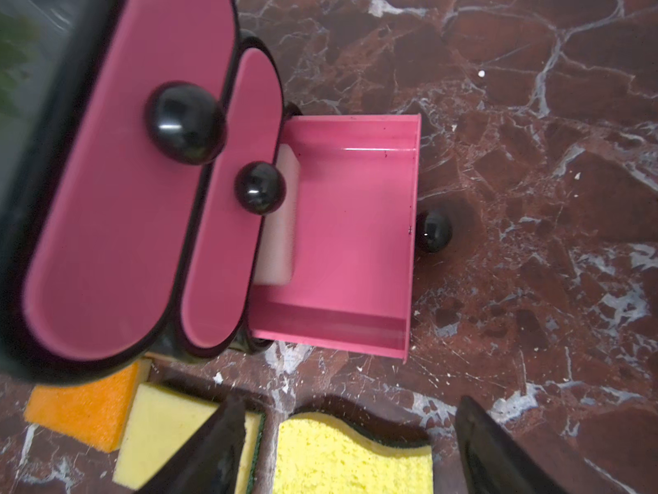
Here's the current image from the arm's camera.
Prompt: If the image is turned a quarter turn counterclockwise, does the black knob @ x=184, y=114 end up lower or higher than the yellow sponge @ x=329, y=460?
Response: lower

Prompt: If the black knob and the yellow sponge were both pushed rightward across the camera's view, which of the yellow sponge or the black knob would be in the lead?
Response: the yellow sponge

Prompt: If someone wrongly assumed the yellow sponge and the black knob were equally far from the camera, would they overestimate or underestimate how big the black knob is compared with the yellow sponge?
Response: overestimate

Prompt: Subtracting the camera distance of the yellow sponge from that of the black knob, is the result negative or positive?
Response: negative

